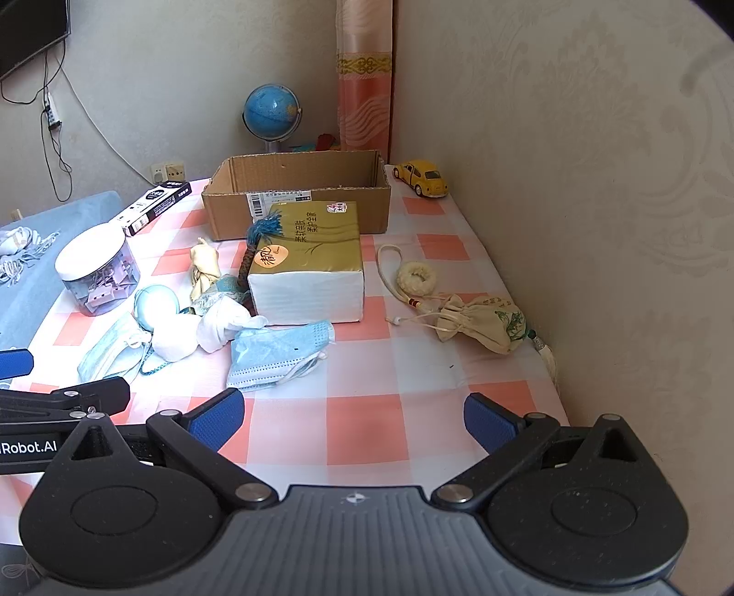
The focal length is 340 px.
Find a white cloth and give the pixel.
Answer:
[215, 328]

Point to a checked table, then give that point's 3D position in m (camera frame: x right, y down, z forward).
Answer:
(367, 412), at (0.009, 0.072, 0.245)

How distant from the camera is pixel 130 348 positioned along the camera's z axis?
0.256 m

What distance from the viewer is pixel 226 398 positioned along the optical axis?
115 millimetres

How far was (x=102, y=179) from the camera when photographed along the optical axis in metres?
1.207

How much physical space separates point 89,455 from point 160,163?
1.577 meters

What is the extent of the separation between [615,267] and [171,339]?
0.353 meters

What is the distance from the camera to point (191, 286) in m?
0.350

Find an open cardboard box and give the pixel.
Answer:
[298, 193]

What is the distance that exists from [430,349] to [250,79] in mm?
1302

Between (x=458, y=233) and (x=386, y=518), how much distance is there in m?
0.419

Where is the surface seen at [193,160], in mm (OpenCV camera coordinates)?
(-694, -666, 1251)

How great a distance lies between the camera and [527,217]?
1.010 feet

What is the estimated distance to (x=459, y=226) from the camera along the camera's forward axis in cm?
43.9

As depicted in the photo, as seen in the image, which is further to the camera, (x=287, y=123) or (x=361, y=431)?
(x=287, y=123)

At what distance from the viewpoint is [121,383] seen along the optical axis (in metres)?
0.143

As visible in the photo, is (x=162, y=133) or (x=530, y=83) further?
(x=162, y=133)

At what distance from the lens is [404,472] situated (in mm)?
210

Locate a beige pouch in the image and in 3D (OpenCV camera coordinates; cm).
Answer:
(482,322), at (10.4, 0.6, 26.5)

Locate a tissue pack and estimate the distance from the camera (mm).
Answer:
(307, 274), 270 mm

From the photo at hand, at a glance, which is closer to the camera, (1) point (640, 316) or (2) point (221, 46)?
(1) point (640, 316)

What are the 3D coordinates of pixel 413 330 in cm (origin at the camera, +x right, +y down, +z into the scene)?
(5.2, 1.4, 30.4)
